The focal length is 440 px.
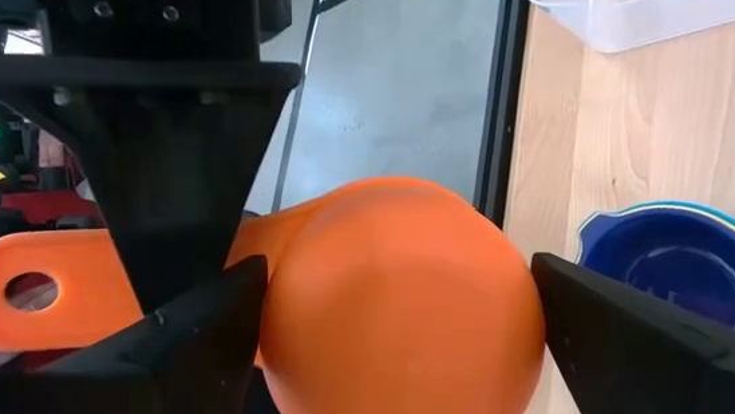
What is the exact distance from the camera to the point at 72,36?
7.8cm

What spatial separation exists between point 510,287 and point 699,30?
0.276m

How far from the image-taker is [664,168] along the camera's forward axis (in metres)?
0.263

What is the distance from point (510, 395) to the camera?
0.090 meters

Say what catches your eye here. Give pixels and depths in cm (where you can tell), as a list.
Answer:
- clear basket (635, 2)
- orange measuring cup (394, 312): 8.8 cm

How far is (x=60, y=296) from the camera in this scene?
4.36 inches

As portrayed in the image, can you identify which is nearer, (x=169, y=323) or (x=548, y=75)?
(x=169, y=323)

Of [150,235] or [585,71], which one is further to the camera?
[585,71]

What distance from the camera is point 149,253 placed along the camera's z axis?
10.3 centimetres

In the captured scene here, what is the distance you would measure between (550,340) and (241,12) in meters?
0.095

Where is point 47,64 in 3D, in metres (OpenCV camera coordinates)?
(-0.059, -0.026, 0.079)

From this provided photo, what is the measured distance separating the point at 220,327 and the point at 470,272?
49 mm

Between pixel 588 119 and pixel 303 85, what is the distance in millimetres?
2051

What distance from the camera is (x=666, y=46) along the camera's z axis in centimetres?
27.7

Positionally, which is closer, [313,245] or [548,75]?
[313,245]

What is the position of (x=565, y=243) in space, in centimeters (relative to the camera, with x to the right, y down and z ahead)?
(13.5, 2.5, 29.8)

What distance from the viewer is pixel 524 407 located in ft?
0.306

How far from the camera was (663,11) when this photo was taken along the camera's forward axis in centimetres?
25.9
